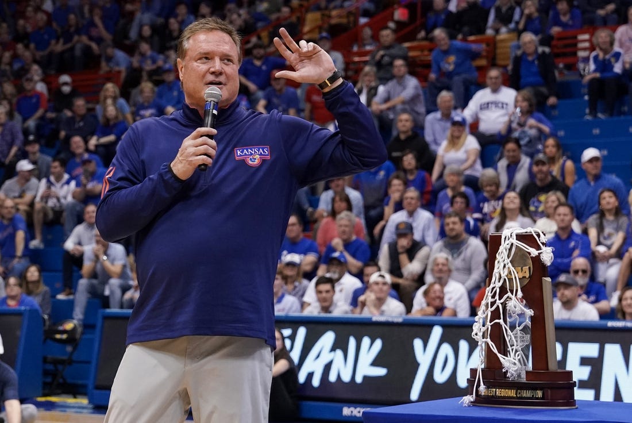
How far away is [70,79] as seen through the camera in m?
19.6

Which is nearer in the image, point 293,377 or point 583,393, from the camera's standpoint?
point 583,393

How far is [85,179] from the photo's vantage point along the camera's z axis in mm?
15305

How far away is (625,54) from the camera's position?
13812 millimetres

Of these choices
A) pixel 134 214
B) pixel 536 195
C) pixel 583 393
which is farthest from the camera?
pixel 536 195

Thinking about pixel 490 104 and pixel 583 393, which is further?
pixel 490 104

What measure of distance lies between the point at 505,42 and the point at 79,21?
10498mm

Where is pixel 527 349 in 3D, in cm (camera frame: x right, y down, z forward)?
(81, 53, 362)

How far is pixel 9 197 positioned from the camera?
16.1 metres

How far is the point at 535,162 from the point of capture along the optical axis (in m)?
11.4

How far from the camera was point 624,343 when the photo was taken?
23.5ft

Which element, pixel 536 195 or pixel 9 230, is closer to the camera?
pixel 536 195

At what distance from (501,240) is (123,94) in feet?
54.0

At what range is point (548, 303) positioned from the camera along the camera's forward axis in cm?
349

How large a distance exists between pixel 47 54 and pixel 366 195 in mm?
11339

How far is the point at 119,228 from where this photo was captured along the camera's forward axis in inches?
127

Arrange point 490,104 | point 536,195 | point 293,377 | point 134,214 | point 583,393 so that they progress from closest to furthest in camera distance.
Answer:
point 134,214 < point 583,393 < point 293,377 < point 536,195 < point 490,104

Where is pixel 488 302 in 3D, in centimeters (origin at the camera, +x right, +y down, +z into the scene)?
(66, 35, 360)

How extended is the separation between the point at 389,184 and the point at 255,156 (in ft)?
30.9

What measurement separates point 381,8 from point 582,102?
7.25 meters

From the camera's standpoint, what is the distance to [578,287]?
32.1ft

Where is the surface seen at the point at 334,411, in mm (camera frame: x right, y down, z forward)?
(169, 1806, 8492)

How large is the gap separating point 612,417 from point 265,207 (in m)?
1.35
